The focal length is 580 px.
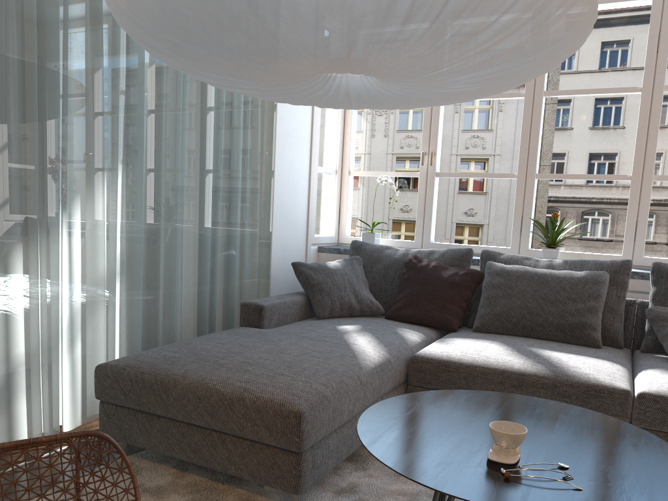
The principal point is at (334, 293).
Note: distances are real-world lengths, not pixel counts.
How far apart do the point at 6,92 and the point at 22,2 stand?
33 cm

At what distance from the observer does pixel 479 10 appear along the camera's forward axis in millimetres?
1328

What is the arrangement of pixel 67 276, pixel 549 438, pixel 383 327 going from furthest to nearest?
1. pixel 383 327
2. pixel 67 276
3. pixel 549 438

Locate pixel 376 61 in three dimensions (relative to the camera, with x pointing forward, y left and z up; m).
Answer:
(1.55, -0.11, 0.62)

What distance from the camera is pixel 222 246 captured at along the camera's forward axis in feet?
10.7

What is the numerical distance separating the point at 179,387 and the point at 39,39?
1396mm

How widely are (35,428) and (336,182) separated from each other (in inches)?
111

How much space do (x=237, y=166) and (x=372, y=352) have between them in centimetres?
141

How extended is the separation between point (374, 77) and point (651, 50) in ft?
8.15

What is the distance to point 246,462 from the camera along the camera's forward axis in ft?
6.57

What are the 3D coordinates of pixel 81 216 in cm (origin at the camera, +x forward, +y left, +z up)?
(240, 105, 32)

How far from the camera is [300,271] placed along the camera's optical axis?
349cm

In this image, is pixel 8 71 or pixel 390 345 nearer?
pixel 8 71

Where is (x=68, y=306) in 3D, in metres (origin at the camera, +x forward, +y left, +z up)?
(2.39, 1.10, -0.05)

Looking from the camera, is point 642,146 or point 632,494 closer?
point 632,494

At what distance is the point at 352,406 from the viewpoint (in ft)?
7.25

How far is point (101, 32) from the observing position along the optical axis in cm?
239

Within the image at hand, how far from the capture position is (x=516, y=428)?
145 cm

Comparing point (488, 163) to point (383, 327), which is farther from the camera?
point (488, 163)

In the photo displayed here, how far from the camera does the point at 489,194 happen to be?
2306 inches

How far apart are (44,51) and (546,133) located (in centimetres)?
5882

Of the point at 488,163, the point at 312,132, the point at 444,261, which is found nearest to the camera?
the point at 444,261

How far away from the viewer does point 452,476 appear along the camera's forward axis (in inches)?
50.7
